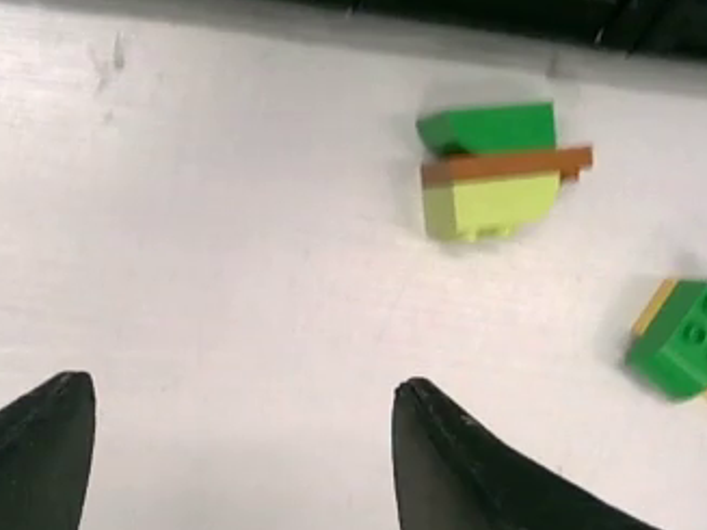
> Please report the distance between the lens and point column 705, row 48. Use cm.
The distance from the camera to point column 705, row 48 is 37.3 centimeters.
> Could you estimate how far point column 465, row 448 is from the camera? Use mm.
Point column 465, row 448 has a depth from the camera of 107 millimeters.
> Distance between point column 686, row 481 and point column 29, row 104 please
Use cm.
The actual distance between point column 686, row 481 and point column 29, row 104 is close to 34.1 centimeters.
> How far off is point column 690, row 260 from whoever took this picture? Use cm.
The depth of point column 690, row 260 is 41.2 centimeters.
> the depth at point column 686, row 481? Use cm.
The camera is separated from point column 686, row 481 by 41.4 centimeters.
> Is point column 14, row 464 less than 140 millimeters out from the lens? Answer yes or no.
yes
